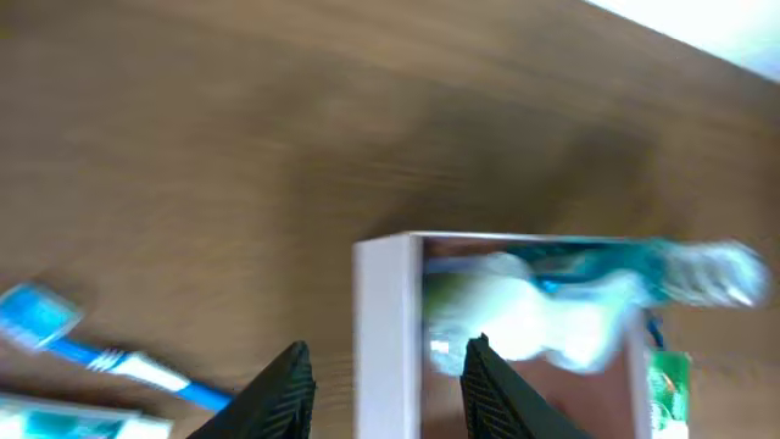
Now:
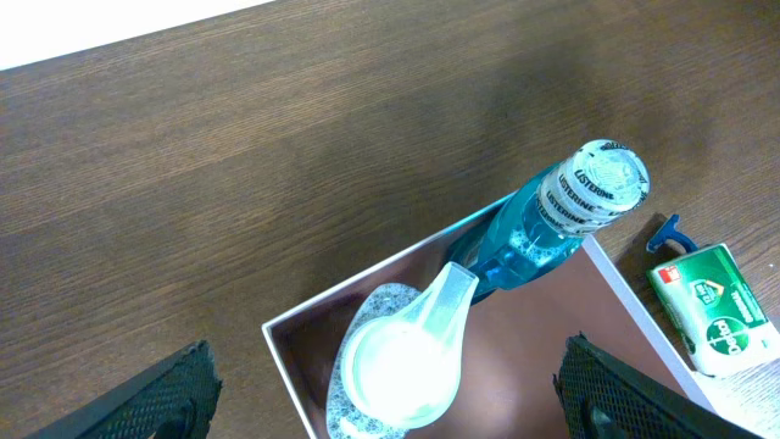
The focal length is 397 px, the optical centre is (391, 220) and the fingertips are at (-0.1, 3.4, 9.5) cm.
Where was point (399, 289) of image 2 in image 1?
[519, 264]
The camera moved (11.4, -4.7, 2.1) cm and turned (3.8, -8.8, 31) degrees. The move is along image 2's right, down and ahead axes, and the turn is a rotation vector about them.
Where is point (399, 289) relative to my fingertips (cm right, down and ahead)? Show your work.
Match in image 1: (519, 264)
Lens distortion: small
Without the rotation = (519, 264) rotated by (-3.8, 8.8, -31) degrees = (600, 199)
Shift in x = 600 - 399 = 201 px
Pixels from centre = 600 - 391 = 209 px
Depth = (focal length * move right - pixels from centre * move ahead) / shift = (397 * 11.4 - 209 * 2.1) / 201 = (4525.8 - 438.9) / 201 = 4086.9 / 201 = 20.3 cm
Right of the camera = (x - centre x) * depth / focal length = (399 - 391) * 20.3 / 397 = 0.4 cm
Down from the camera = (y - centre y) * depth / focal length = (289 - 220) * 20.3 / 397 = 3.5 cm
From the fingertips = (right, down, depth) - fingertips = (0.4, 3.5, 20.3) - (-0.1, 3.4, 9.5) = (0.5, 0.1, 10.8) cm
Would closing now pinch that exact spot? no
